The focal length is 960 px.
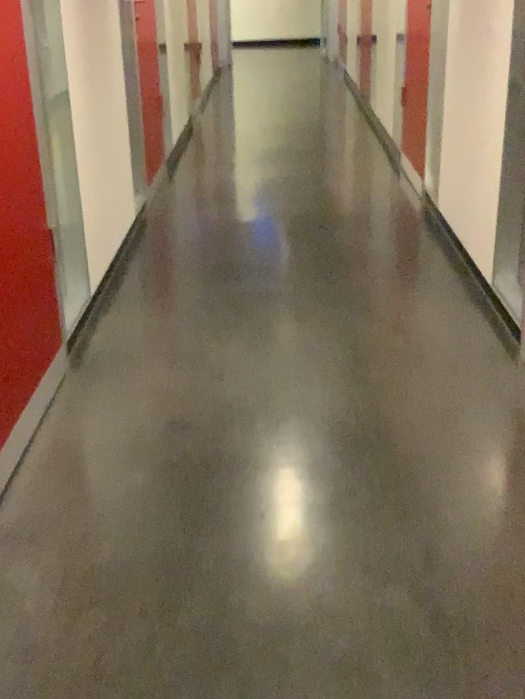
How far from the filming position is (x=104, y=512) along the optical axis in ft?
7.60

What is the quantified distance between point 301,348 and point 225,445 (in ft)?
2.47

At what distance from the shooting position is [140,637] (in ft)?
6.13

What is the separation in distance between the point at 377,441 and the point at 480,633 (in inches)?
32.9

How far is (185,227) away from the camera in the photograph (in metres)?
4.80

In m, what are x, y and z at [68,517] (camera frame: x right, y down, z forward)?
(-0.47, 0.41, 2.30)

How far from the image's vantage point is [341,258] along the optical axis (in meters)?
4.26

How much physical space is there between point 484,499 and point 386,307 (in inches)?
55.5

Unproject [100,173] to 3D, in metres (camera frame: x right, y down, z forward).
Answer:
(-0.68, -0.73, 3.99)

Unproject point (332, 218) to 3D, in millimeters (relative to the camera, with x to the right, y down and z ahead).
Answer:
(358, -669, 4924)

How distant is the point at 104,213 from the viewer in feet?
13.4

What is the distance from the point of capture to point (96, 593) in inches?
79.0

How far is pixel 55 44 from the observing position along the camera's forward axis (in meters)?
3.21

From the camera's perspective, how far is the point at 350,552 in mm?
2140

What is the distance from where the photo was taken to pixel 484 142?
12.2ft

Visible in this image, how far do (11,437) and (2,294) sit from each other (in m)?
0.39

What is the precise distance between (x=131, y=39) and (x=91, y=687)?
11.8 feet
